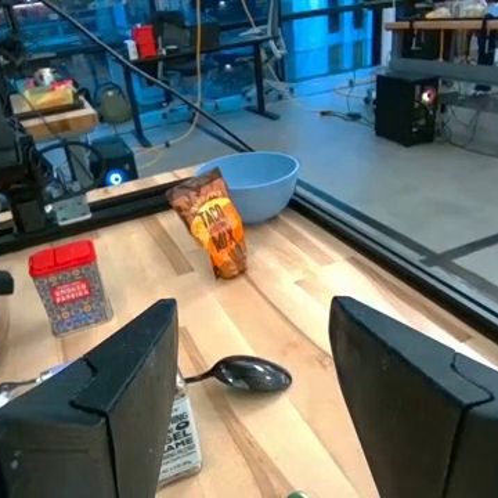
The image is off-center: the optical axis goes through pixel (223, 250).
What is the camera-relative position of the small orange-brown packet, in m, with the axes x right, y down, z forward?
(-0.023, -0.051, 0.509)

